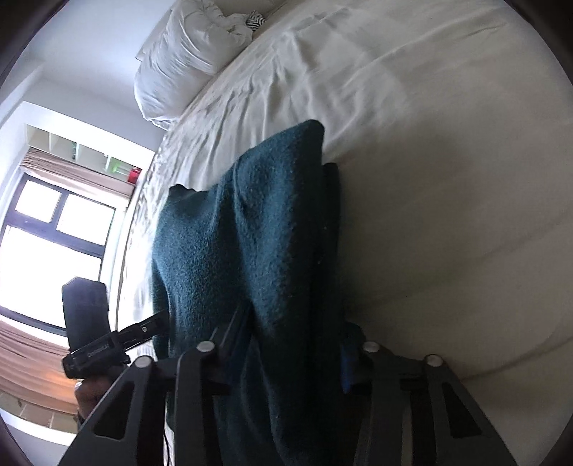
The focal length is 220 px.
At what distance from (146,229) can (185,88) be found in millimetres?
783

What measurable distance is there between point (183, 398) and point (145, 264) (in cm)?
52.1

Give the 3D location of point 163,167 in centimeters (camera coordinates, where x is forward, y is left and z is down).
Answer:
(66.6, 44.1, -29.1)

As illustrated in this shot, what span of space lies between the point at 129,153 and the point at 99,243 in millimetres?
1102

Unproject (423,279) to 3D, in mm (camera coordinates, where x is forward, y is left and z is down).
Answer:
(87, -64, 15)

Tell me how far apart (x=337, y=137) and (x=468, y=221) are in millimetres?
113

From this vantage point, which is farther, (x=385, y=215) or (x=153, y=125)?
(x=153, y=125)

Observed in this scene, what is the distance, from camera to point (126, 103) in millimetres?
1420

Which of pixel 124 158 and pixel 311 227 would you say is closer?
pixel 311 227

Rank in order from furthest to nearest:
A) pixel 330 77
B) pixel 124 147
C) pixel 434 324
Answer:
pixel 124 147, pixel 330 77, pixel 434 324

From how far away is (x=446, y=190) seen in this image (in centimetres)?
8.6

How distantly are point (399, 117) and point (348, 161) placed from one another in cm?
4.9

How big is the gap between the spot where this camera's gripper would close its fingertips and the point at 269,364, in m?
0.042

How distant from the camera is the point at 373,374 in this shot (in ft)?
0.200

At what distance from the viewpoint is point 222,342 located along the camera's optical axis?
81mm

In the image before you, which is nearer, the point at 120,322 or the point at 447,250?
the point at 447,250

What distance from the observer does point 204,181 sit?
1.038 feet

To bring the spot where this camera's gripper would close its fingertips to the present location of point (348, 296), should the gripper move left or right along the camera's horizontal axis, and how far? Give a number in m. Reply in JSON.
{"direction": "right", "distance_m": 0.033}

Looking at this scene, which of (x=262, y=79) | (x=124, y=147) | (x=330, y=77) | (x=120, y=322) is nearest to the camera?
(x=330, y=77)

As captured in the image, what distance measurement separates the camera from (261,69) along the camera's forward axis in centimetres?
35.1

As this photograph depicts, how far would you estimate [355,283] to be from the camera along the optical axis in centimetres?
11.2

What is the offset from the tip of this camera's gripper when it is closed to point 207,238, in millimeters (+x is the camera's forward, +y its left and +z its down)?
(10, 53, -43)

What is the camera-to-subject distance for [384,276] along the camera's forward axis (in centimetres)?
10.2

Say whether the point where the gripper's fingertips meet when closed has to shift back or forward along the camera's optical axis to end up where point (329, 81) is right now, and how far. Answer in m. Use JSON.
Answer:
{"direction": "forward", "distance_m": 0.049}

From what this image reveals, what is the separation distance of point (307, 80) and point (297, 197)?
8.34 inches

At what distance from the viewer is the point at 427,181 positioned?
9.5cm

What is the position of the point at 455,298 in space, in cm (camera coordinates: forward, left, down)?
(7.3, -7.4, 2.2)
